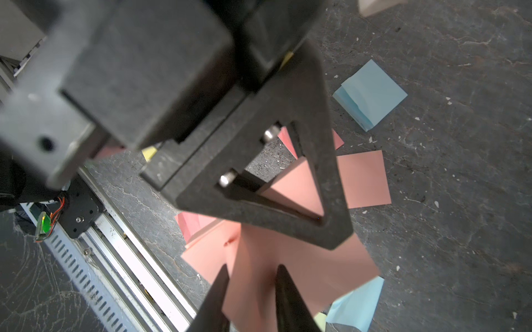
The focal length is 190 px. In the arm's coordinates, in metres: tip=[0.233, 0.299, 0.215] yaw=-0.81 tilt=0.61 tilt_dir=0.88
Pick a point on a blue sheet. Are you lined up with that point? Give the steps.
Blue sheet: at (352, 311)
Spot straight below the gripper: (257, 272)
Error right in the image ≈ 0.122 m
Error up in the image ≈ -0.119 m
Image right, in the arm's axes = (cos(yaw), sin(yaw)) = (cos(-0.81), sin(-0.81)) = (0.689, -0.724)
Image up, in the arm's axes = (-sin(yaw), cos(yaw)) = (0.724, 0.689)
Move = error right * image right + error up * image up = 0.122 * (0.689, -0.724) + (-0.119) * (0.724, 0.689) = (-0.002, -0.170) m
Target = tip + move = (0.233, 0.299) + (-0.002, -0.170) = (0.231, 0.129) m
Length of the move = sqrt((-0.002)^2 + (-0.170)^2) = 0.170 m
Lined up (within 0.02 m)? 0.170 >= 0.02, so no
